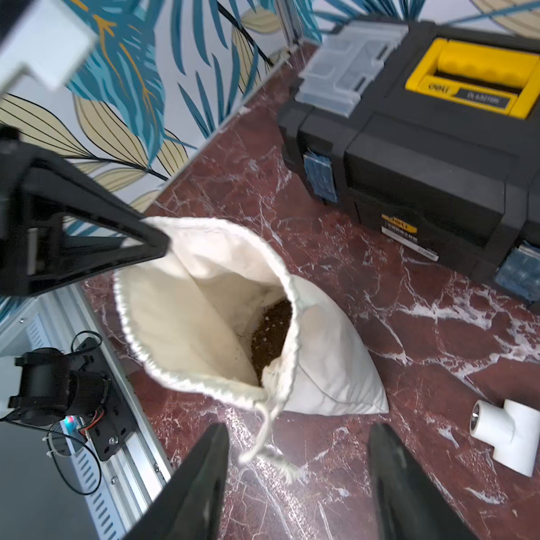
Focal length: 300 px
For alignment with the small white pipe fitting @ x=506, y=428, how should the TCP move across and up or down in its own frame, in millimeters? You'd move 219 millimeters to the right and 198 millimeters down.
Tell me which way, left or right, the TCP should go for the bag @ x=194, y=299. I'm going with left.
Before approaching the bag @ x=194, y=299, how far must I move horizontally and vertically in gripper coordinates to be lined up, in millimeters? Aligning the claw with the bag @ x=194, y=299 in the gripper's frame takes 81 millimeters to the left and 39 millimeters down.
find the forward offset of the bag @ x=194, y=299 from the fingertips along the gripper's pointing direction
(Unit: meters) 0.137 meters ahead.
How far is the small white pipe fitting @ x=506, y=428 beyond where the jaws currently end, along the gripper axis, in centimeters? Roughly 15.3 centimeters ahead of the tips.
